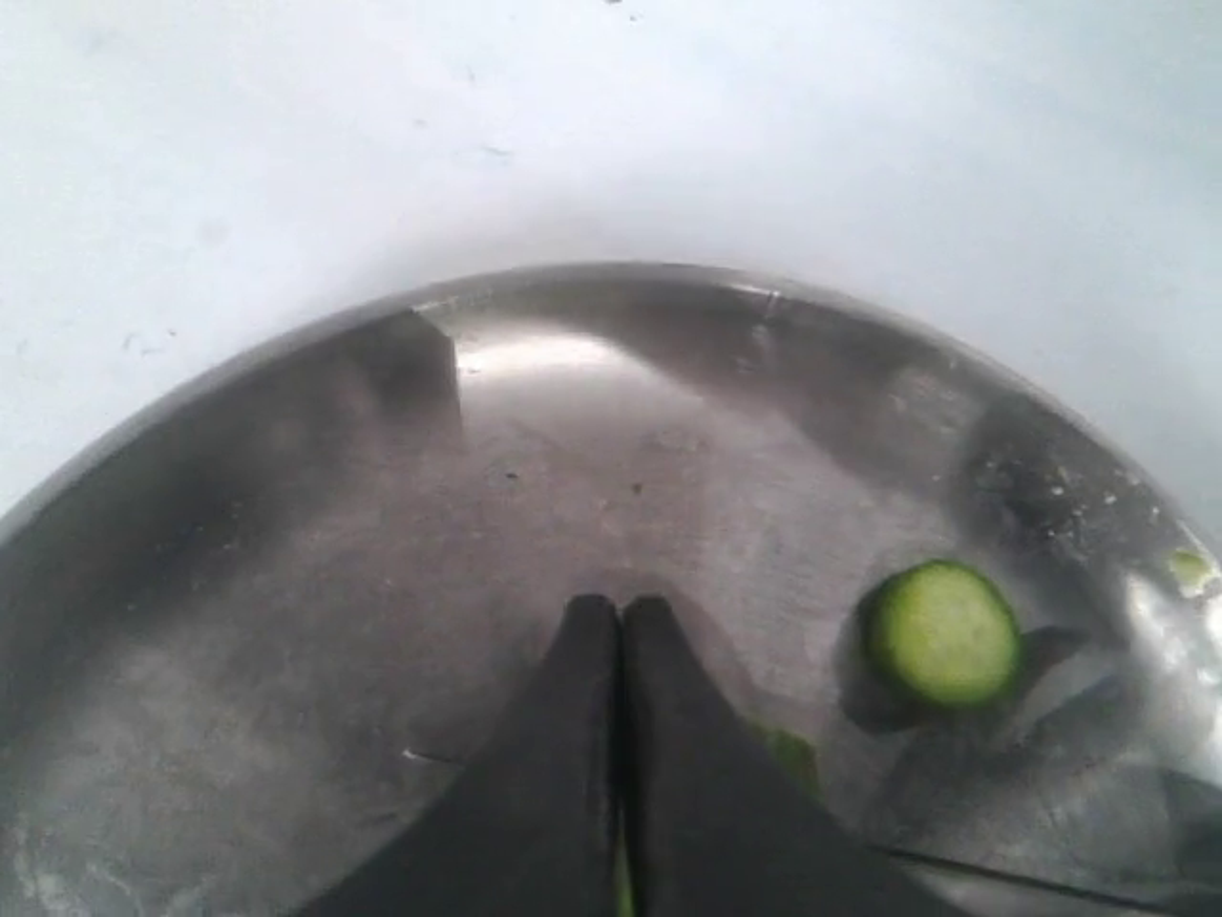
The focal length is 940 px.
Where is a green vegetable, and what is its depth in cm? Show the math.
Location: (944, 639)
Edges: (865, 633), (1018, 633)
Size in the image = 1018 - 865 = 153 px
Real size ≈ 2.7 cm
Distance from the camera = focal length × real size / size in the image = 940 × 2.7 / 153 = 16.6 cm
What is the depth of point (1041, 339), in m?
0.20
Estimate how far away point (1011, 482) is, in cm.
18.1
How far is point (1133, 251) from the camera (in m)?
0.21
